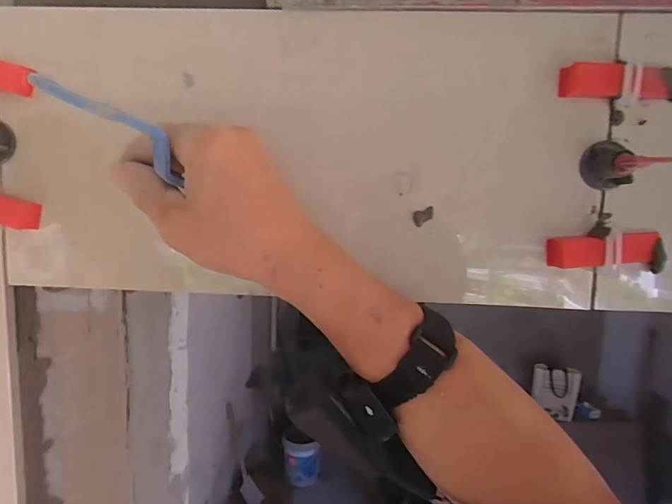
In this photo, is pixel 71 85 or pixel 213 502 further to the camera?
pixel 213 502

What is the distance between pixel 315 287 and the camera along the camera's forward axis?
0.240 metres

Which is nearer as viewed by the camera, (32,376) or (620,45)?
(620,45)

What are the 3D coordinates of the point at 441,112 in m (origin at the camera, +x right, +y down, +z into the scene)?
(0.074, -0.099, 0.308)

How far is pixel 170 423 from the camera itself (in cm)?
64.0

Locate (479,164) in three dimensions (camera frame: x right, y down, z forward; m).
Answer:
(0.102, -0.063, 0.312)

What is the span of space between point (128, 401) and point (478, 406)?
0.442m

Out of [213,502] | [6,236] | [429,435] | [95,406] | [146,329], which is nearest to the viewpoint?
[429,435]

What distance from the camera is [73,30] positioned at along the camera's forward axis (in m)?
0.304

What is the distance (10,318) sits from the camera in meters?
0.344

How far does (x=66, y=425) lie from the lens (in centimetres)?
41.7

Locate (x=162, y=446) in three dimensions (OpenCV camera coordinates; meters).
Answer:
(-0.245, 0.274, 0.616)

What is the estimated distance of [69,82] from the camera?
31.3 cm

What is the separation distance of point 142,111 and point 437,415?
289 mm

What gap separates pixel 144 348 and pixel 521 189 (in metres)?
0.480

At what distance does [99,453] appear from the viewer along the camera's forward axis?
18.68 inches

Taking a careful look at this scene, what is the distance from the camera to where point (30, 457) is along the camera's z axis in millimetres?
370

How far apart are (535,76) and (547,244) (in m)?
0.117

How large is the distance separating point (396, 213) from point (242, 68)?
0.151 meters

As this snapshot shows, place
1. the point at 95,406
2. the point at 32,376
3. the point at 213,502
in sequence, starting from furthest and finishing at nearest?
1. the point at 213,502
2. the point at 95,406
3. the point at 32,376

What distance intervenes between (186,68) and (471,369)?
0.277m

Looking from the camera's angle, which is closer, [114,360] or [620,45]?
[620,45]

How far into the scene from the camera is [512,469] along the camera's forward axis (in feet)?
0.806
